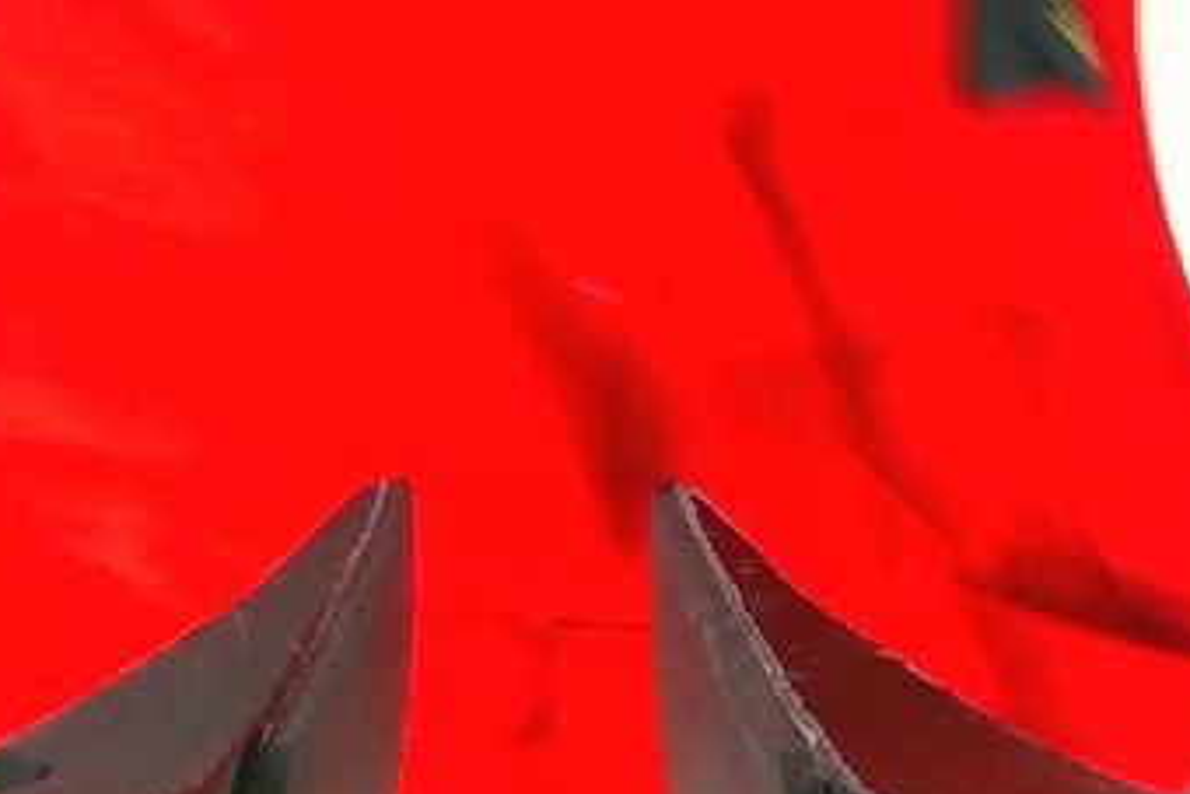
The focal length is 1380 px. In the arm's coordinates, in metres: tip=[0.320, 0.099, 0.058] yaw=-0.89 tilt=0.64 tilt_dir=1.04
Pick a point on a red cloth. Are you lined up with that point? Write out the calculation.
Red cloth: at (117, 26)
Spot straight below the gripper: (617, 385)
Offset right in the picture ≈ -0.072 m
Offset up in the picture ≈ 0.049 m
Picture right, in the arm's axes = (cos(yaw), sin(yaw)) = (cos(-0.89), sin(-0.89)) = (0.629, -0.777)
Picture up, in the arm's axes = (-sin(yaw), cos(yaw)) = (0.777, 0.629)
Move = offset right * picture right + offset up * picture up = -0.072 * (0.629, -0.777) + 0.049 * (0.777, 0.629) = (-0.007, 0.087) m
Target = tip + move = (0.320, 0.099) + (-0.007, 0.087) = (0.313, 0.186) m
Length of the move = sqrt((-0.007)^2 + 0.087^2) = 0.087 m
Lined up (within 0.02 m)? 0.087 >= 0.02, so no
